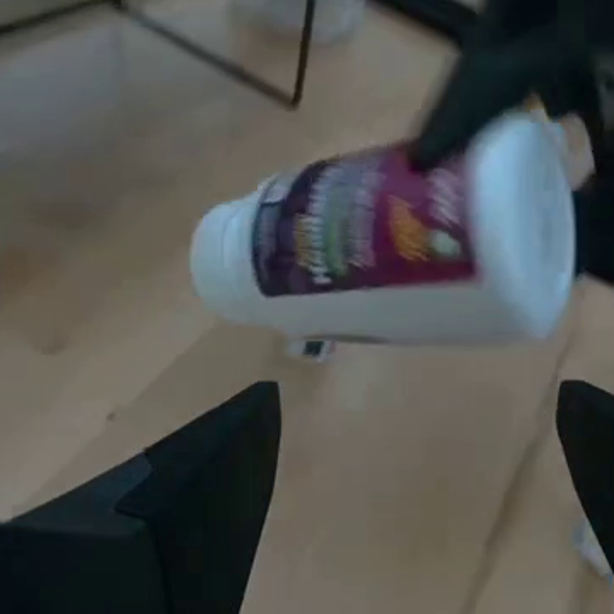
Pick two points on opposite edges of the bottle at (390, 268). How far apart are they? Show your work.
Physical span: about 6.0 cm
Edges: (361, 152), (409, 343)
Apparent span = sqrt((409 - 361)^2 + (343 - 152)^2) = 197 px
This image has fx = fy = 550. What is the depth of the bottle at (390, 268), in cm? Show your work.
Depth = focal length * physical span / apparent span = 550 * 6.0 / 197 = 16.8 cm
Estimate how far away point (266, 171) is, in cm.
41.1
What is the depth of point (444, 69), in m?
0.584
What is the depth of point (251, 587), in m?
0.239
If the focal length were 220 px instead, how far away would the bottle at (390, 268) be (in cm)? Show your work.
Depth = focal length * physical span / apparent span = 220 * 6.0 / 197 = 6.7 cm
